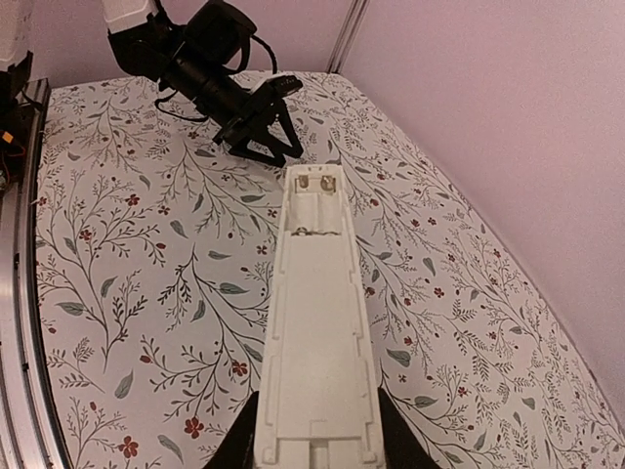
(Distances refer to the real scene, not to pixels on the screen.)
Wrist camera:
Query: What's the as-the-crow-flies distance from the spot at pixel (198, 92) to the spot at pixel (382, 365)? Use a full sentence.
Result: The real-world distance between the spot at pixel (198, 92) and the spot at pixel (382, 365) is approximately 38.4 cm.
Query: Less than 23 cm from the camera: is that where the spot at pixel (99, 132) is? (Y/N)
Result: N.
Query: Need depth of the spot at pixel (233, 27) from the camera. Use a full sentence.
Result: In camera coordinates, the spot at pixel (233, 27) has a depth of 31.9 cm.
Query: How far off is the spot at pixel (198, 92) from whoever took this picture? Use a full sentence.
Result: From the viewpoint of this photo, the spot at pixel (198, 92) is 36.4 cm away.
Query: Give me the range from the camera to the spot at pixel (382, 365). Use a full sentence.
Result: From the viewpoint of this photo, the spot at pixel (382, 365) is 34.4 cm away.
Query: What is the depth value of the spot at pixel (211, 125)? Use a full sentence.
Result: In this image, the depth of the spot at pixel (211, 125) is roughly 51.8 cm.
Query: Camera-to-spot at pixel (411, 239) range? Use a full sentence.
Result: The camera is separated from the spot at pixel (411, 239) by 48.8 cm.
